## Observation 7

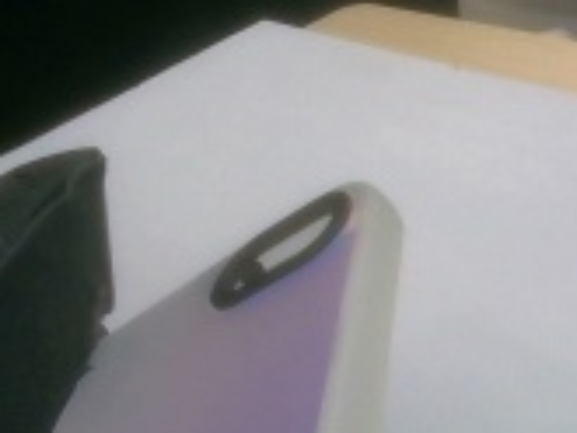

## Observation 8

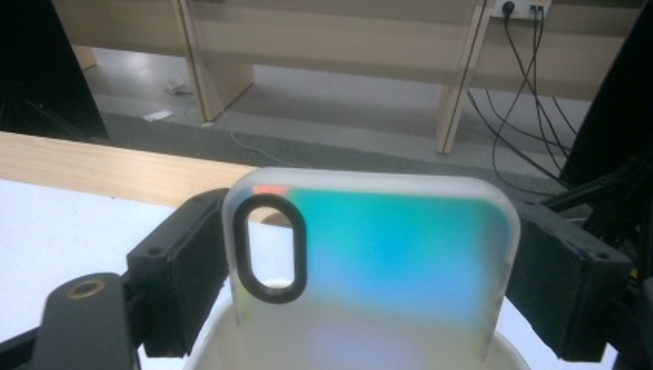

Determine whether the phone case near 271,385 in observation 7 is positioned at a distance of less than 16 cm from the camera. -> Yep.
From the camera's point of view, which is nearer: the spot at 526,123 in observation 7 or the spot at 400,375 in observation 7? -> spot at 400,375 in observation 7
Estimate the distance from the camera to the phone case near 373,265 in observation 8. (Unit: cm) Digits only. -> 7.6
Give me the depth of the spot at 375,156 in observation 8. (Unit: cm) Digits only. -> 151.1
